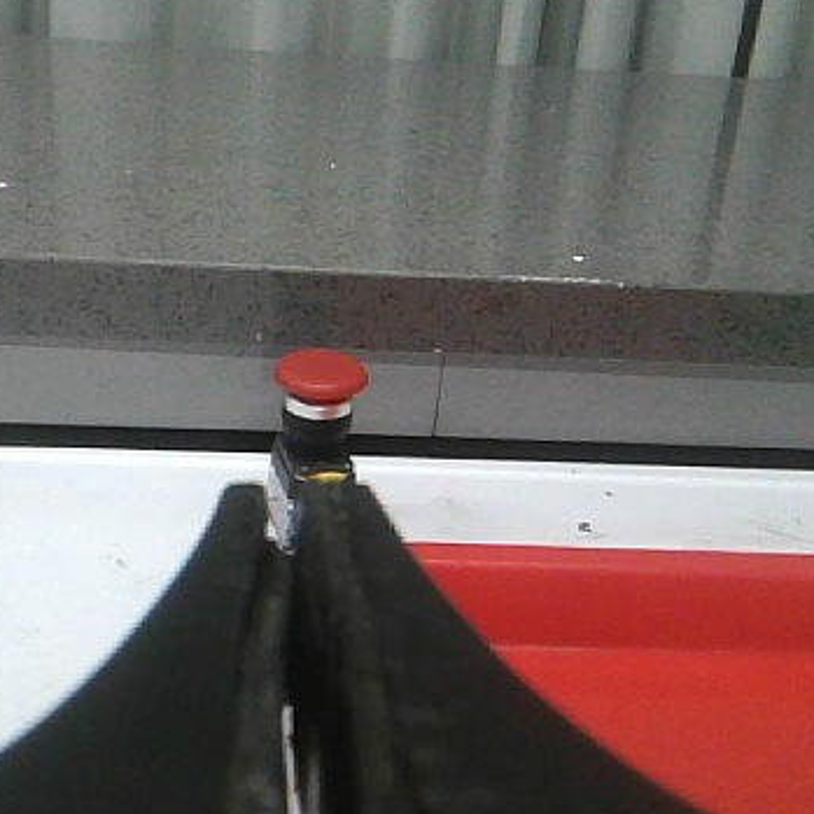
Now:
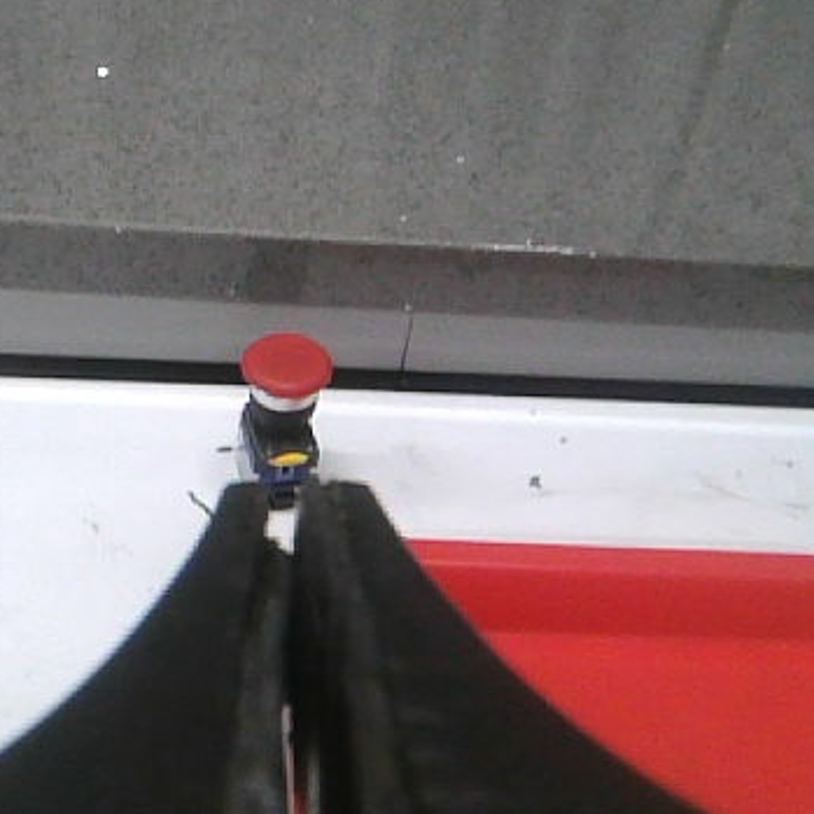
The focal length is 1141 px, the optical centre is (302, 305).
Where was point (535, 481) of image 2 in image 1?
[584, 527]
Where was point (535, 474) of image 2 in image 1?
[584, 521]
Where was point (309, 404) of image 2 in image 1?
[345, 414]
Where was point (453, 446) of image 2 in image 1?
[494, 497]
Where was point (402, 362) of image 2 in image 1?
[434, 427]
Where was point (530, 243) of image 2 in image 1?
[557, 276]
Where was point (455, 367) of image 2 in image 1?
[490, 429]
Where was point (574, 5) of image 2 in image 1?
[574, 141]
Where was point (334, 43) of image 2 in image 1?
[349, 159]
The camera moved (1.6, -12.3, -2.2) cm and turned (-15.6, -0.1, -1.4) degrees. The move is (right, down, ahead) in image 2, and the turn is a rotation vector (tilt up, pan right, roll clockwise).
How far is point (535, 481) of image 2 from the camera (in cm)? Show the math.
Match in image 1: (584, 527)
Lens distortion: small
Without the rotation = (584, 527) rotated by (15.6, 0.1, 1.4) degrees = (580, 220)
Disparity in y = 220 - 481 = -261 px
Pixels from centre = 220 - 305 = -85 px
Depth = (focal length * move down - pixels from centre * move ahead) / disparity = (1141 * (-12.3) - (-85) * (-2.2)) / (-261) = (-14034.3 - 187) / (-261) = -14221.3 / (-261) = 54.5 cm
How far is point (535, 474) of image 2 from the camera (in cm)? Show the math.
Match in image 1: (584, 521)
Lens distortion: small
Without the rotation = (584, 521) rotated by (15.6, 0.1, 1.4) degrees = (580, 214)
Disparity in y = 214 - 474 = -260 px
Pixels from centre = 214 - 305 = -91 px
Depth = (focal length * move down - pixels from centre * move ahead) / disparity = (1141 * (-12.3) - (-91) * (-2.2)) / (-260) = (-14034.3 - 200.2) / (-260) = -14234.5 / (-260) = 54.7 cm
